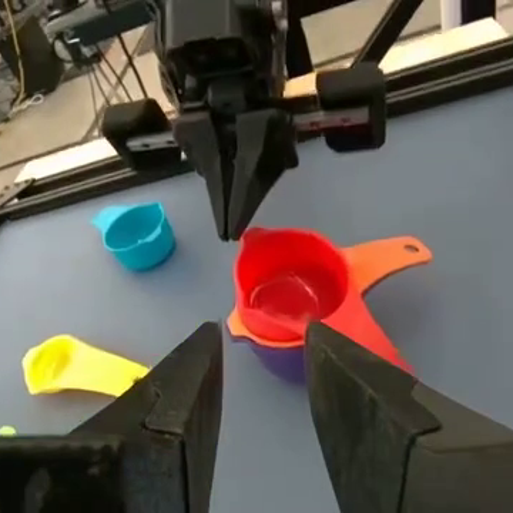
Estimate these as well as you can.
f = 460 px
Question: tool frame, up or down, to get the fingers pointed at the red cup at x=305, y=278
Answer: down

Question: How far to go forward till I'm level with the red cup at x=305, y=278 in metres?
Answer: 0.207

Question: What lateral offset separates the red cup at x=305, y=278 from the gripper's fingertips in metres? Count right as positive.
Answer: +0.048

